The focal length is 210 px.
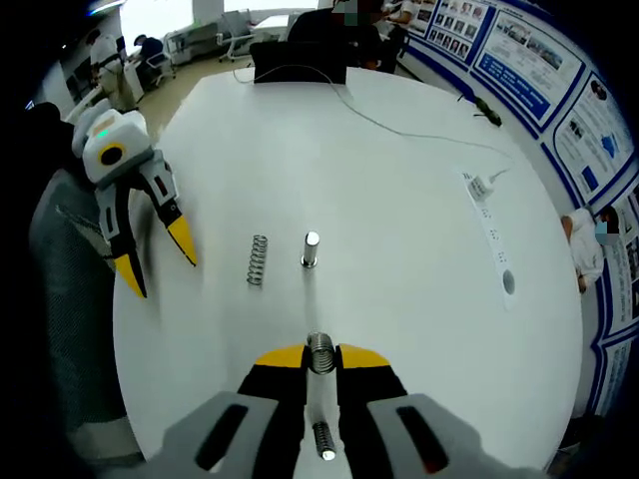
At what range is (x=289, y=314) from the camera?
0.200 meters

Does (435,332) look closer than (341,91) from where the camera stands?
Yes

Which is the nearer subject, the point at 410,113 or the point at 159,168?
the point at 159,168

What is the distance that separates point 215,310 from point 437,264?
0.267 meters

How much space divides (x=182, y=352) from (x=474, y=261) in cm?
39.3

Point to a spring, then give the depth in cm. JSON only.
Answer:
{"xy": [319, 353], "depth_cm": 11.2}

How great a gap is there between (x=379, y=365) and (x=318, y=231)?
179mm

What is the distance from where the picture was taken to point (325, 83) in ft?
1.313

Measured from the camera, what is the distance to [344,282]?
0.220m

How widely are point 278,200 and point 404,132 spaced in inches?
11.32

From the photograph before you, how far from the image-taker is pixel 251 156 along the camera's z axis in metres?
0.276

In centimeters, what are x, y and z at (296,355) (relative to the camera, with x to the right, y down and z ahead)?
(-1.2, 5.0, 8.7)

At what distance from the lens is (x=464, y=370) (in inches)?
7.44

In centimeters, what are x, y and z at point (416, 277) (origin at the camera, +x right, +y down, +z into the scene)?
(11.1, 3.7, 23.1)

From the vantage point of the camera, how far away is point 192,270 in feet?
0.667

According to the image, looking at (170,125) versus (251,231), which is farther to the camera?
(170,125)

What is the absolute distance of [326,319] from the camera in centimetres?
20.3

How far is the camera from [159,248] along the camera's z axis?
207mm
